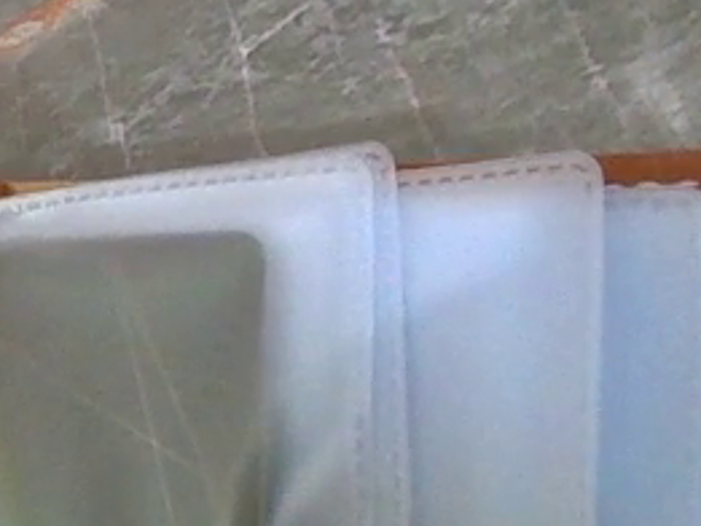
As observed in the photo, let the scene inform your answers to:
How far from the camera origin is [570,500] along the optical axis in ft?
0.275

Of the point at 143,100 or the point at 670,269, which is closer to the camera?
the point at 670,269

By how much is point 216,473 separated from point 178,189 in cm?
2.8

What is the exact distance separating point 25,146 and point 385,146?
0.166 ft

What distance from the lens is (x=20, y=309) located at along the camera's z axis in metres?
0.108

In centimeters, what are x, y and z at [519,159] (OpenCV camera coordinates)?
(1.5, -0.9, 9.5)

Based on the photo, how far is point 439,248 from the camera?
9.2 centimetres

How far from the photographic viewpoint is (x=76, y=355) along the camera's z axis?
105 mm

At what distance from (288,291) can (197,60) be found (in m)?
0.036

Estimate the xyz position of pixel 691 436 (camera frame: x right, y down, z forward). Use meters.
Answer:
(0.026, 0.013, 0.081)

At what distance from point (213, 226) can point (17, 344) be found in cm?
2.6

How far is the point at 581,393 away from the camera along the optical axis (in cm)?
8.4

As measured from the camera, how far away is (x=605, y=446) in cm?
8.3

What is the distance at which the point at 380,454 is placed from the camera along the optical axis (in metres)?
0.091

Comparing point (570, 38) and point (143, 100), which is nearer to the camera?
point (570, 38)

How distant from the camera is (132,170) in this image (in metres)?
0.120
